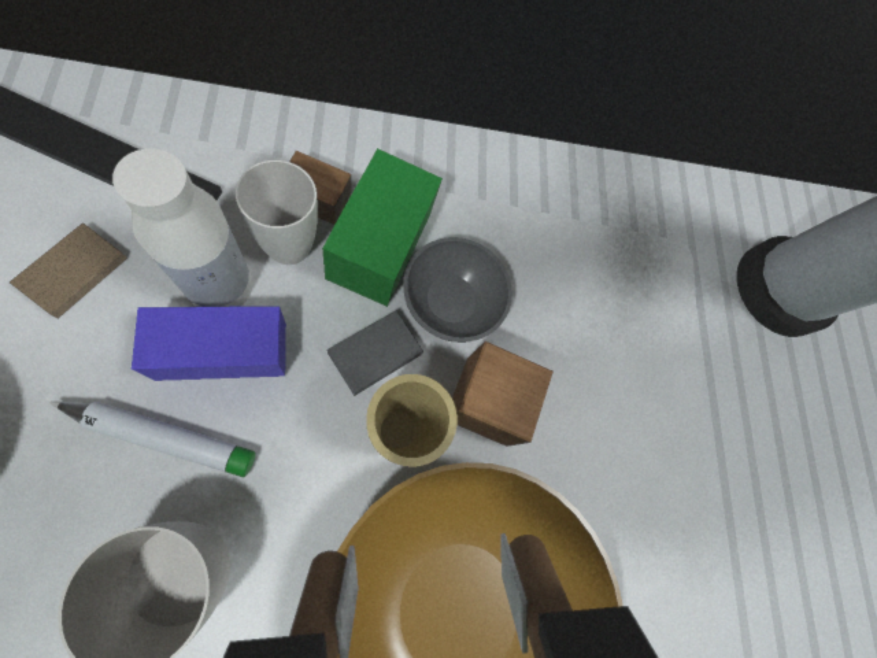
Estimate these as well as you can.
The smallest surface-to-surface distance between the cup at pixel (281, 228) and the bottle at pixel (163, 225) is 1 cm.
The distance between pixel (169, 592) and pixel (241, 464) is 8 cm.
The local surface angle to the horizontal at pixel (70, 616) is 90°.
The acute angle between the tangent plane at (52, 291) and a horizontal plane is 0°.
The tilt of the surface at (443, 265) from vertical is 51°.
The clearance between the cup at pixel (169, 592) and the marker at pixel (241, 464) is 3 cm.
